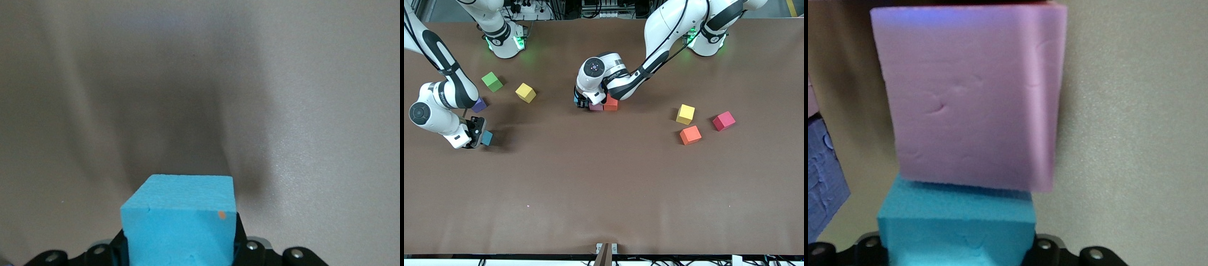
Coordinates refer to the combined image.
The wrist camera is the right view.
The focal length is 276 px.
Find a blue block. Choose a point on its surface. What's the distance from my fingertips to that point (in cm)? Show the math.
Where the fingertips would meet: pixel (965, 227), depth ≈ 16.4 cm
Blue block: pixel (959, 235), depth ≈ 10.6 cm
Forward = object depth − fingertip depth = 10.6 − 16.4 = -5.8 cm
Right of the fingertips ≈ 0.1 cm
Down from the fingertips ≈ -1.9 cm
Straight-line distance = √(forward² + right² + down²) = √((-5.8)² + 0.1² + (-1.9)²) = 6.1 cm
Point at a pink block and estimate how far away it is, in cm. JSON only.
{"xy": [974, 92], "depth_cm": 8.8}
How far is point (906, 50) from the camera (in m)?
0.086
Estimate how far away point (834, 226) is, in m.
0.215
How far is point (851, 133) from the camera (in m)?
0.175
